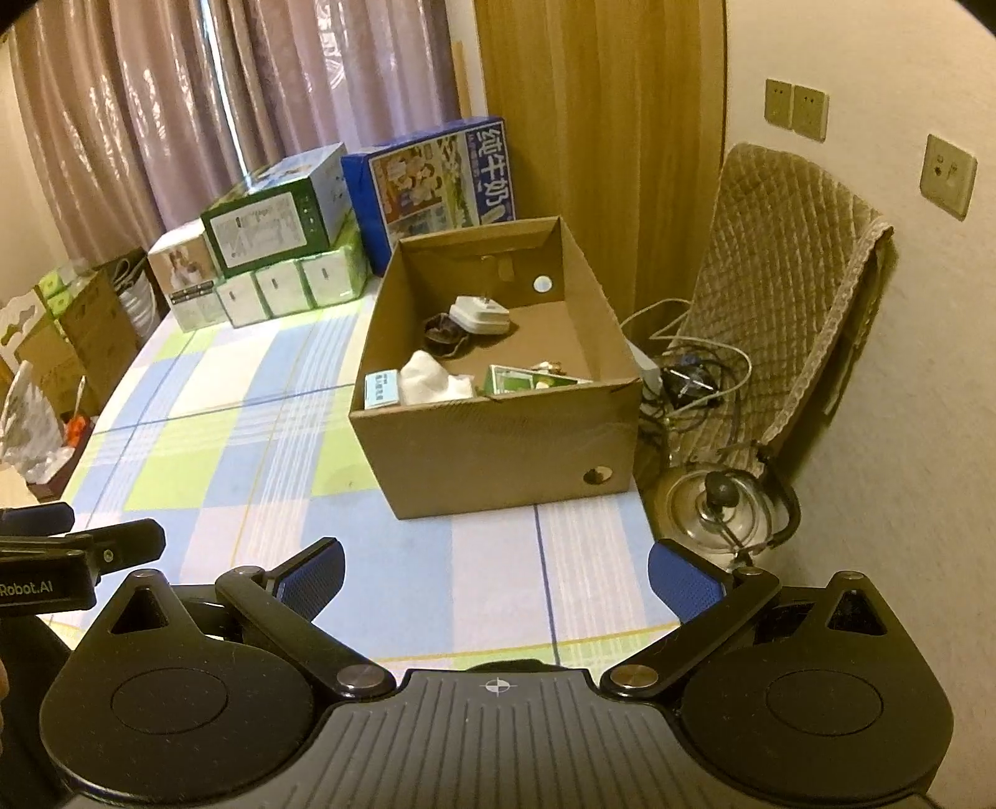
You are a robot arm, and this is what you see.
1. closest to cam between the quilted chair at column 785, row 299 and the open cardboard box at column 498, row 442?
the open cardboard box
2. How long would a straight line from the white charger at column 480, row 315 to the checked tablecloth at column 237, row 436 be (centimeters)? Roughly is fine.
35 centimeters
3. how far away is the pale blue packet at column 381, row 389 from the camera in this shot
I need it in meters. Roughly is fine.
0.34 meters
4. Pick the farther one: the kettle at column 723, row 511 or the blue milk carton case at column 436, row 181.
the blue milk carton case
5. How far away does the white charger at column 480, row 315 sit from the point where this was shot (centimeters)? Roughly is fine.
56 centimeters
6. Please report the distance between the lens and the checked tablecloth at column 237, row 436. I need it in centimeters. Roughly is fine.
53 centimeters
